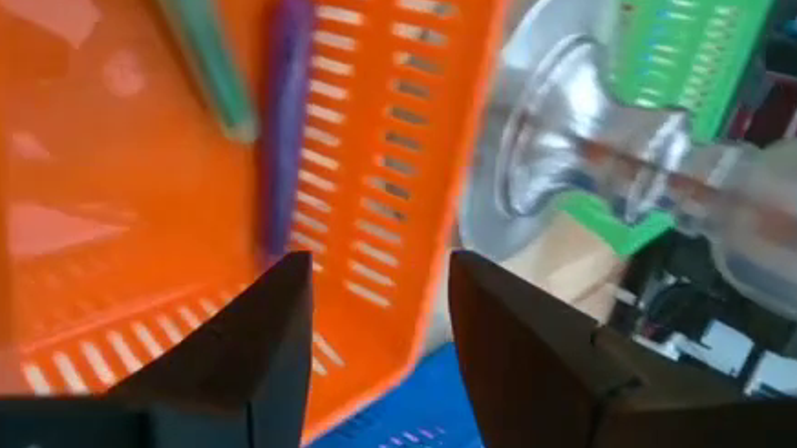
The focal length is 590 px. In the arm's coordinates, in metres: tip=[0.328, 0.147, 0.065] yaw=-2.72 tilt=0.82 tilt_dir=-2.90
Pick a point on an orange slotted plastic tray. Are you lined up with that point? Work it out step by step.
Orange slotted plastic tray: pixel (201, 103)
Going straight down, the gripper lands at: (169, 165)
Error right in the image ≈ 0.012 m
Error up in the image ≈ 0.014 m
Image right, in the arm's axes = (cos(yaw), sin(yaw)) = (cos(-2.72), sin(-2.72)) = (-0.912, -0.409)
Image up, in the arm's axes = (-sin(yaw), cos(yaw)) = (0.409, -0.912)
Move = error right · image right + error up · image up = 0.012 · (-0.912, -0.409) + 0.014 · (0.409, -0.912) = (-0.005, -0.018) m
Goal = tip + move = (0.328, 0.147) + (-0.005, -0.018) = (0.323, 0.129) m
Distance to move = √((-0.005)² + (-0.018)²) = 0.019 m
Lined up (within 0.02 m)? 0.019 < 0.02, so yes
